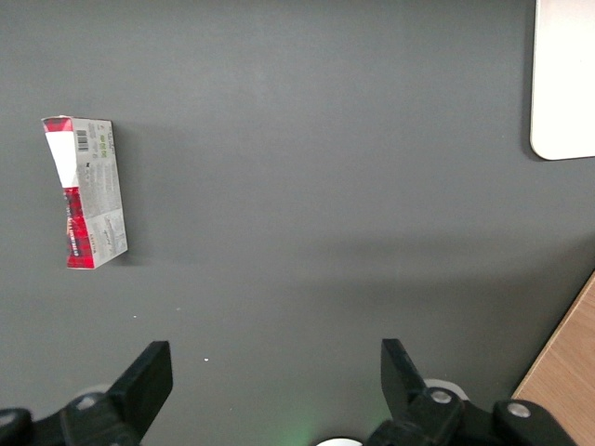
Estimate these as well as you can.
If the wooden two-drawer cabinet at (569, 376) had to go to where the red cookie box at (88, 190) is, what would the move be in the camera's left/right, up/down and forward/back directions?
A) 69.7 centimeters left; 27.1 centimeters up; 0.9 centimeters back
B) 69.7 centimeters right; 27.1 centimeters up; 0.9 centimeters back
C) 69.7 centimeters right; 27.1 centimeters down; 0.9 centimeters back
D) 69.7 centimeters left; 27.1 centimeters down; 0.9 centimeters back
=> A)
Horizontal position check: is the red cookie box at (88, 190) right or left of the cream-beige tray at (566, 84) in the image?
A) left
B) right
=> A)
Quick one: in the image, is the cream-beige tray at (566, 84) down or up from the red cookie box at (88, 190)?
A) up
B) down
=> A)
